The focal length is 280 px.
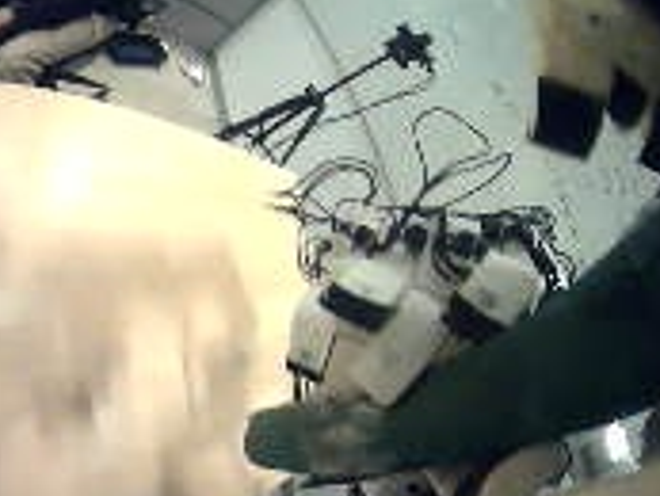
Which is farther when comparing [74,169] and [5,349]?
[74,169]

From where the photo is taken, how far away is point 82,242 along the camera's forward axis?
0.943ft

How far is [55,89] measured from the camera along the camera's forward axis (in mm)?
731

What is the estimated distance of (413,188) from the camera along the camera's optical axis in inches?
47.16

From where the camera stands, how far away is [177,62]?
5.524 ft

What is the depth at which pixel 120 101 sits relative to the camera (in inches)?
45.90

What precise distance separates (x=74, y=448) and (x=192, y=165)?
0.531 m

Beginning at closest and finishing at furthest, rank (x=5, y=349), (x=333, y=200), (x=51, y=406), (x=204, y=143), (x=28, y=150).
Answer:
(x=5, y=349), (x=51, y=406), (x=28, y=150), (x=204, y=143), (x=333, y=200)

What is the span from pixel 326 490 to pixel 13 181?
1644mm

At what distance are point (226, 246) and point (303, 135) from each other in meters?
0.634

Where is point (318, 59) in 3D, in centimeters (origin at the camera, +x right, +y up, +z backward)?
(0.5, 102.6, -147.2)

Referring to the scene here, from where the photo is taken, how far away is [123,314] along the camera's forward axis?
31.0cm

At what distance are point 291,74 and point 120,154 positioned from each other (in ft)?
4.719

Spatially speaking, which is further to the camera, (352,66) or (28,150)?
(352,66)

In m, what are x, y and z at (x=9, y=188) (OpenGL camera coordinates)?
(-0.385, 0.106, -0.213)

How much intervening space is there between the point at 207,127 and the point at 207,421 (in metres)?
1.811

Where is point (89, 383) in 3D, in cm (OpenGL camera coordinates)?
(-28.4, -15.9, -23.4)

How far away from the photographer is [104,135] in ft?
1.203

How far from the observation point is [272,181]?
77.4cm

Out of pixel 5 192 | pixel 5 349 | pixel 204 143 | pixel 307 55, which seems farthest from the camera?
pixel 307 55

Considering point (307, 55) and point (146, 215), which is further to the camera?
point (307, 55)

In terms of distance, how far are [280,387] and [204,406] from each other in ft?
0.662

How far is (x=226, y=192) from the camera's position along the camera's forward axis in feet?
1.937
